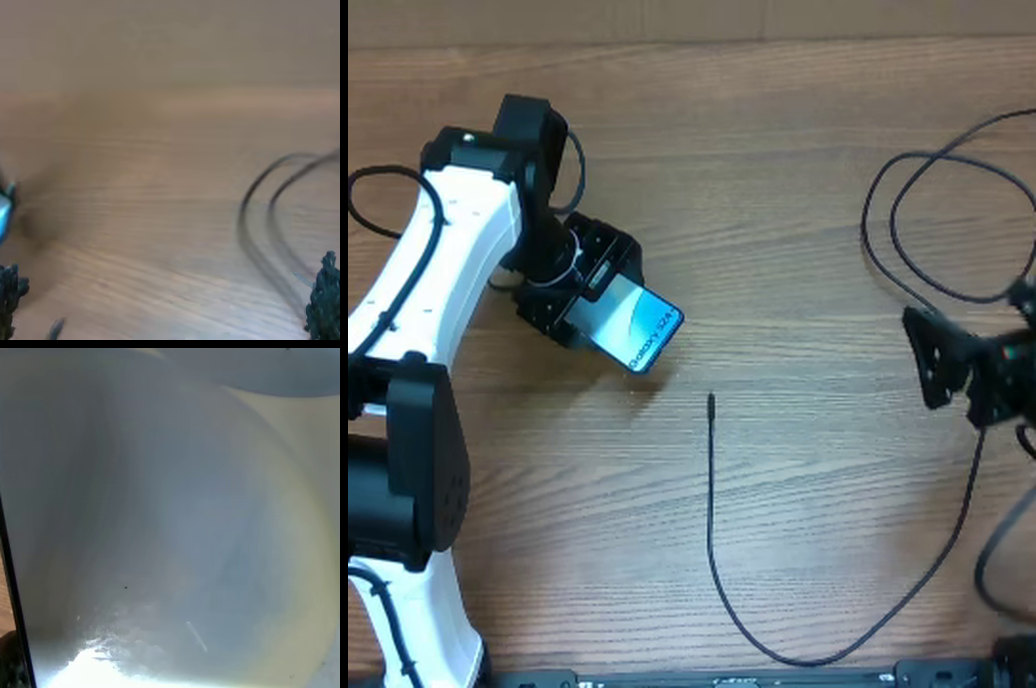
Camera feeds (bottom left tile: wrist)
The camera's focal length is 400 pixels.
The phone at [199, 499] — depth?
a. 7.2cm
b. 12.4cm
a.

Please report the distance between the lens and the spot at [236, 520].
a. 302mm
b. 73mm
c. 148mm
b.

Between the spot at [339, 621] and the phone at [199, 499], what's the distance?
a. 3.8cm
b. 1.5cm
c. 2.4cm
a.

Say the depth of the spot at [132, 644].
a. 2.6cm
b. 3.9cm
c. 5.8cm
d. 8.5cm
d.

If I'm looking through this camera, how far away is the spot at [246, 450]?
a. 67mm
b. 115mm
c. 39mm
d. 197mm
a.

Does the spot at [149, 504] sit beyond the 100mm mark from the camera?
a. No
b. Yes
a.

